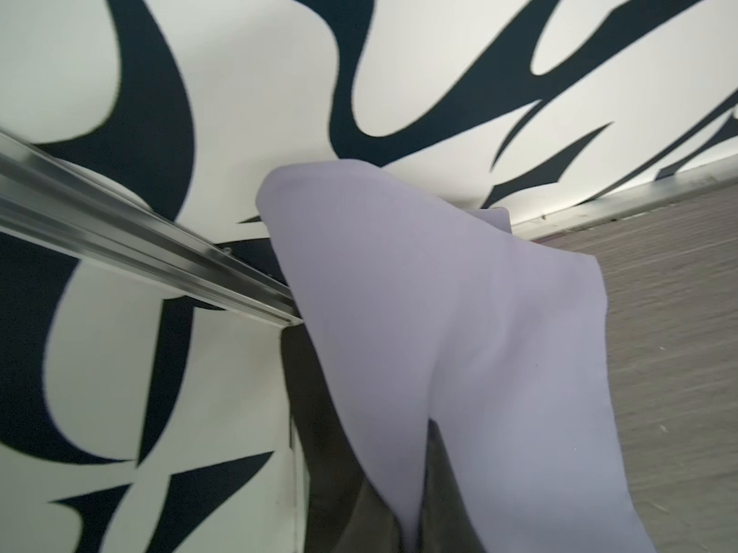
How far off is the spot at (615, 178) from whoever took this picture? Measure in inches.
10.6 inches.

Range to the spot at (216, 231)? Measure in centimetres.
27.3 centimetres.

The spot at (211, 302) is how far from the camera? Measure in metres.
0.313 metres.

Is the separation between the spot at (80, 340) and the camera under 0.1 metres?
Nope.

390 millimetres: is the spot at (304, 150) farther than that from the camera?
Nope.

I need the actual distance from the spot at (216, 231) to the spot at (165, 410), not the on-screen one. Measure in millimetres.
132 millimetres.

